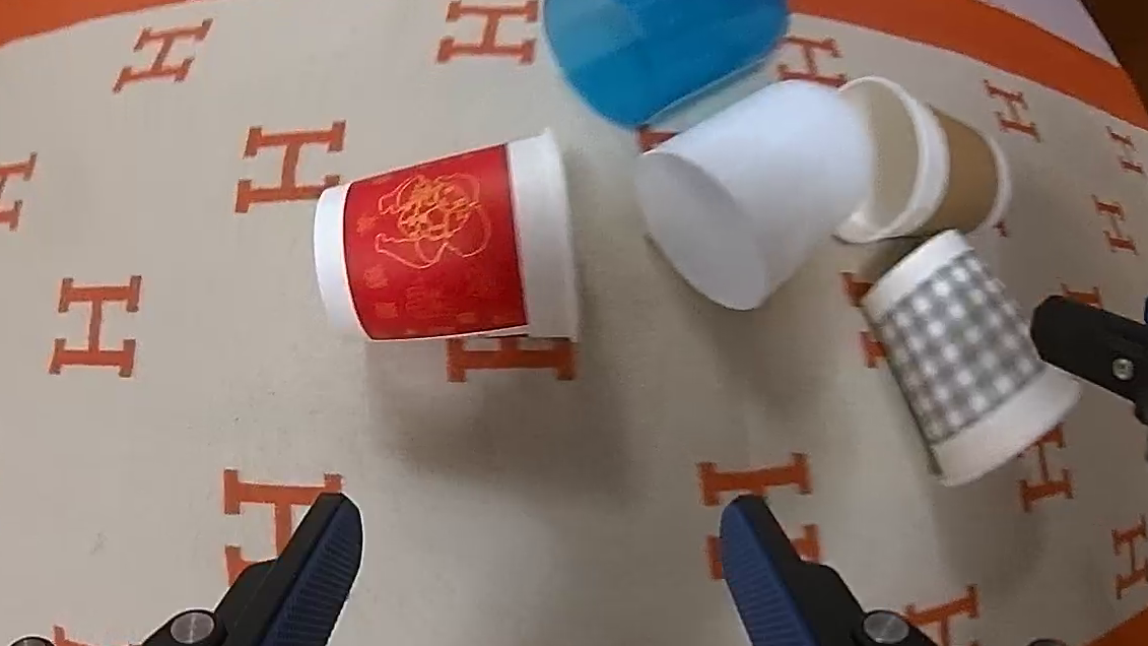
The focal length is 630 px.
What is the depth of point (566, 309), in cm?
19.1
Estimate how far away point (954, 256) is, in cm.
21.0
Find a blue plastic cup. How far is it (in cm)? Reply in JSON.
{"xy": [652, 29], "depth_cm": 22.4}
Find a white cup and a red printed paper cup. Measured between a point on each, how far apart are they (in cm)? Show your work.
White cup: at (748, 190), depth ≈ 20.3 cm
Red printed paper cup: at (455, 245), depth ≈ 18.2 cm
Gap across the image ≈ 9.9 cm
Depth gap = 20.3 - 18.2 = 2.1 cm
Straight-line distance = √(gap across the image² + depth gap²) = √(9.9² + 2.1²) = 10.1 cm
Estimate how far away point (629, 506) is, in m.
0.22
